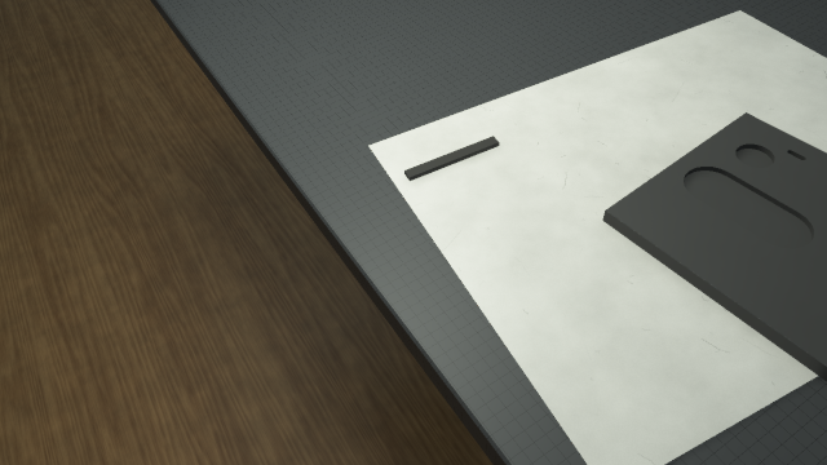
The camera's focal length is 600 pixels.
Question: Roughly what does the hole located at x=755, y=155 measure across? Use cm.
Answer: 3 centimeters

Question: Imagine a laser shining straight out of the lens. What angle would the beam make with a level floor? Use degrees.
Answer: 48 degrees

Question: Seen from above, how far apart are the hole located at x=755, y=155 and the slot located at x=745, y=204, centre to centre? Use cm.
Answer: 6 centimeters

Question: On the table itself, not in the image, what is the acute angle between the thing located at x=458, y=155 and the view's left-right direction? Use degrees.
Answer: 26 degrees

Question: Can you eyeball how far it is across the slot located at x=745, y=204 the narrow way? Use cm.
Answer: 4 centimeters

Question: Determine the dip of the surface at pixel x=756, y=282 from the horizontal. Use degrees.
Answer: 0 degrees

